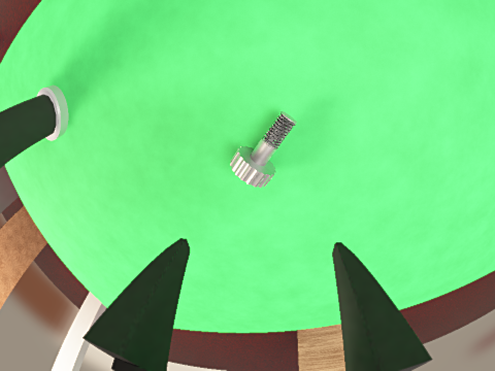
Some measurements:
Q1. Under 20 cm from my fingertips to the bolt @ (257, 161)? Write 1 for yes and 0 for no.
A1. 1

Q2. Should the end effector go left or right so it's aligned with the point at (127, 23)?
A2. left

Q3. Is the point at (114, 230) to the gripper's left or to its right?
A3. left

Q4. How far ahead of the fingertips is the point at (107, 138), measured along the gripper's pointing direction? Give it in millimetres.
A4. about 160 mm

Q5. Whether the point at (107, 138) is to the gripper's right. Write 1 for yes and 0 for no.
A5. 0

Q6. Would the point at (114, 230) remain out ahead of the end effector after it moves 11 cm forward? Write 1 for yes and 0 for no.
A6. 1

